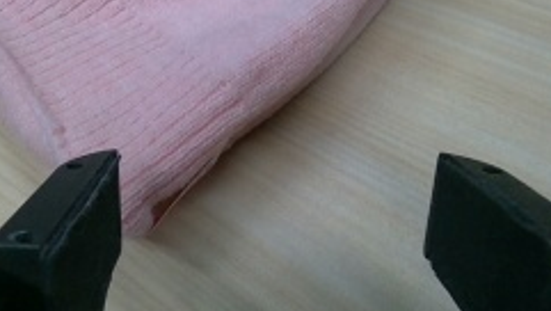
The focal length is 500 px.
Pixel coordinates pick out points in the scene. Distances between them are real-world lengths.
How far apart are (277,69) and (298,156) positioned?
0.086 feet

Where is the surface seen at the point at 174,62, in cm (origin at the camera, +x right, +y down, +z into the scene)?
(-2.8, -2.6, 13.5)

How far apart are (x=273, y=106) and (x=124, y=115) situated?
0.04 meters

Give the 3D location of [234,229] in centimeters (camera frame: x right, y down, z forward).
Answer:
(-1.1, 2.0, 13.4)

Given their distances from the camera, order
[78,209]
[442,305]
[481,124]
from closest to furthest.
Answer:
[78,209] < [442,305] < [481,124]

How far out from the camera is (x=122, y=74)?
13.6 centimetres

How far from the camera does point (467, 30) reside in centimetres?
16.6

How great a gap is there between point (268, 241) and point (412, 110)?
58 millimetres

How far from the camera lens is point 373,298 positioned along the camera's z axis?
0.408 ft

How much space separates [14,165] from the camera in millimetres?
148

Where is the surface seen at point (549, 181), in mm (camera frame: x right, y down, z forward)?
(73, 7, 140)

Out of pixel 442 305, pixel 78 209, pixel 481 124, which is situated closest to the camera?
pixel 78 209

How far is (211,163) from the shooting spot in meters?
0.13

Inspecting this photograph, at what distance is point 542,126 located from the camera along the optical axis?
0.15 m

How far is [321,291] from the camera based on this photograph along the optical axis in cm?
12.6

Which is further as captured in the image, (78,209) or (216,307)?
(216,307)

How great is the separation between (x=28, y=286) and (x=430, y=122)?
11.8 centimetres

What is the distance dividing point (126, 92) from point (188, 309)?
6.0cm

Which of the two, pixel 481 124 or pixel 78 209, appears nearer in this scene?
pixel 78 209

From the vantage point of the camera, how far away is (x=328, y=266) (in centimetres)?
12.9

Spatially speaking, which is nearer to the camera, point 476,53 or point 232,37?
point 232,37

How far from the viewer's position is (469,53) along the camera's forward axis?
16.1 cm
